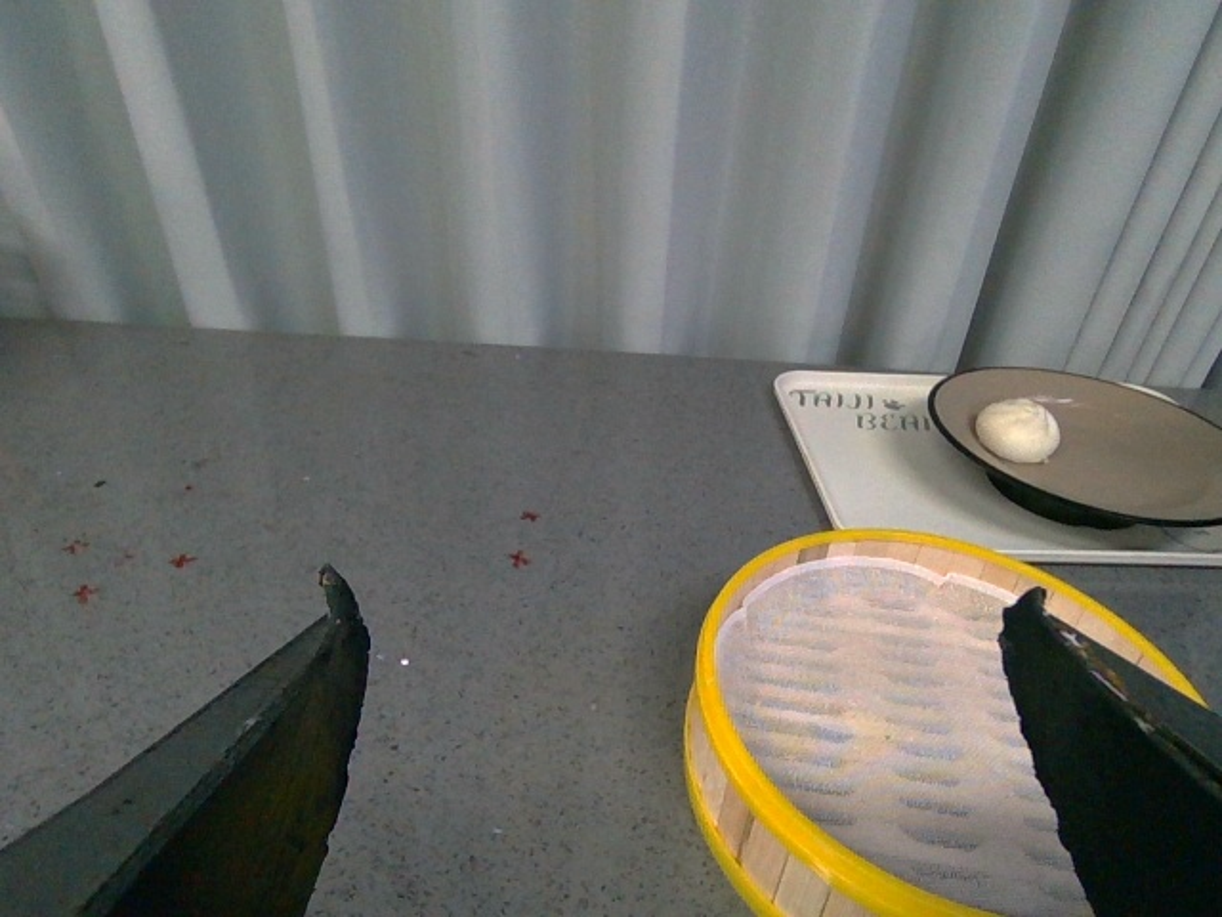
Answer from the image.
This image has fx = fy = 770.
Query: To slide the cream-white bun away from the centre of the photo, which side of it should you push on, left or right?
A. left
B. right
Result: A
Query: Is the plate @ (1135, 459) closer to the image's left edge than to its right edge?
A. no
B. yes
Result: A
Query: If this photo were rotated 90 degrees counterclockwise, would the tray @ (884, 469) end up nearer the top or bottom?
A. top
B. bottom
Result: A
